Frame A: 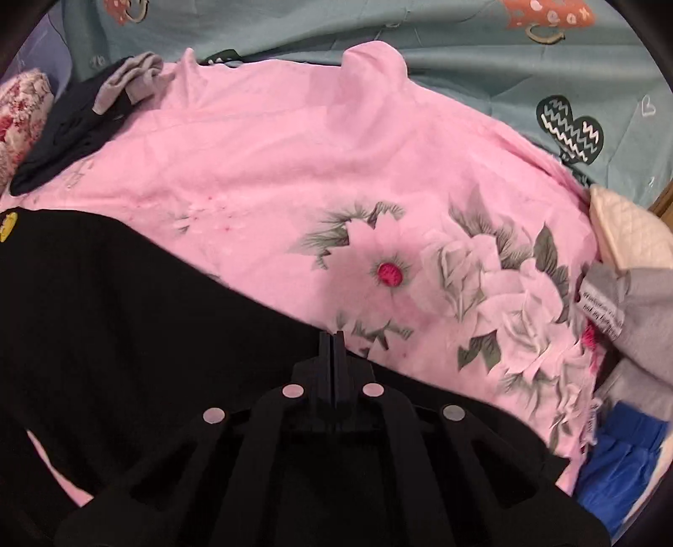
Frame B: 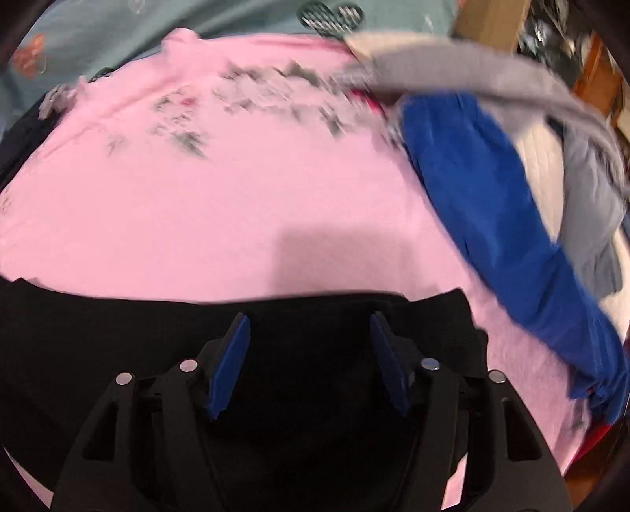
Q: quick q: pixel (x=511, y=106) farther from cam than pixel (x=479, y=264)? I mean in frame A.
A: Yes
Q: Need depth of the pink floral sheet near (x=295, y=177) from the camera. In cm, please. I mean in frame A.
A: 16.3
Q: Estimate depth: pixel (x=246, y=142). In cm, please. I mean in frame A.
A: 16.2
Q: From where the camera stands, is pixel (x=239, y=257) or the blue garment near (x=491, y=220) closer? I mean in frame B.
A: pixel (x=239, y=257)
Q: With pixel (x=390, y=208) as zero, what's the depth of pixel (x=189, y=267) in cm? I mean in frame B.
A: -5.0
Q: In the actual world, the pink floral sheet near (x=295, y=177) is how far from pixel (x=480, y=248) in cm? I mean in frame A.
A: 14.0
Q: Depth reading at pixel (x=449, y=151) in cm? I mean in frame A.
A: 16.4
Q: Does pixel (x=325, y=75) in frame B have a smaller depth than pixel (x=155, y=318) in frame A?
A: No
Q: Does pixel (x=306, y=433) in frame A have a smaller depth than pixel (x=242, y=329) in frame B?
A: Yes
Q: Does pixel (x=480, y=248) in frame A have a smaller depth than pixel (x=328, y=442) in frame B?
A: No
